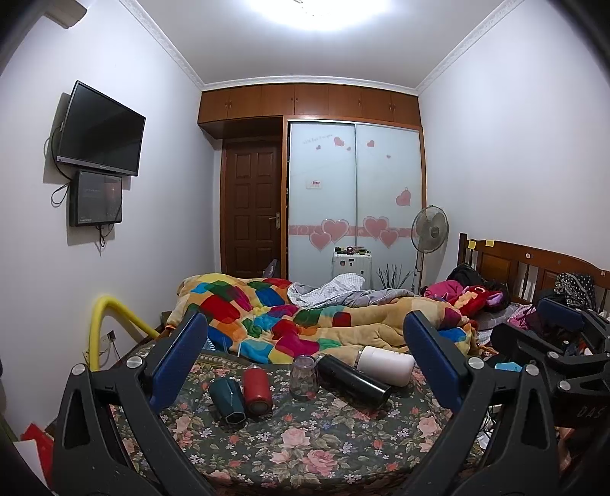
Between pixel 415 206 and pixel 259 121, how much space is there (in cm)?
198.8

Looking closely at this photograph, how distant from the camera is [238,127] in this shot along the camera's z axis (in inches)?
99.42

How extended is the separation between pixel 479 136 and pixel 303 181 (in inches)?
68.74

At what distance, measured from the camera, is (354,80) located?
213.7 centimetres

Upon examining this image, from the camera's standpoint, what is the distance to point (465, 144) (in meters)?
1.50

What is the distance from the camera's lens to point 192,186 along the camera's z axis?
7.698 feet

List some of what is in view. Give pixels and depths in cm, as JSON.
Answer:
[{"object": "floral table", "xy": [305, 446], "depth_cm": 32.1}]

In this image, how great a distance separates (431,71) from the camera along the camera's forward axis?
1.64 m

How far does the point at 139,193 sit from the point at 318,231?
1.73 meters

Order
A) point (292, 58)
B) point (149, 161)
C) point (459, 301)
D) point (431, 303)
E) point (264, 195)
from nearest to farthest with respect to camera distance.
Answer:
point (431, 303), point (459, 301), point (149, 161), point (292, 58), point (264, 195)

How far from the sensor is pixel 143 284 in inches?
58.56

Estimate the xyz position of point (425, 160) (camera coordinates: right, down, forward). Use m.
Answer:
(1.356, -0.971, 2.282)

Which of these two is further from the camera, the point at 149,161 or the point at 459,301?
the point at 149,161

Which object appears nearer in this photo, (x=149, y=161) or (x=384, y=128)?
(x=149, y=161)

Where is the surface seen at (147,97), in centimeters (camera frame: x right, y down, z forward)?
(-124.4, -117.6, 124.9)

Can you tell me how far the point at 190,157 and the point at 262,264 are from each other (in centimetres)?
164.4

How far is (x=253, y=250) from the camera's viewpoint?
3057mm

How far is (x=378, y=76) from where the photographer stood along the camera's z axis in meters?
2.01
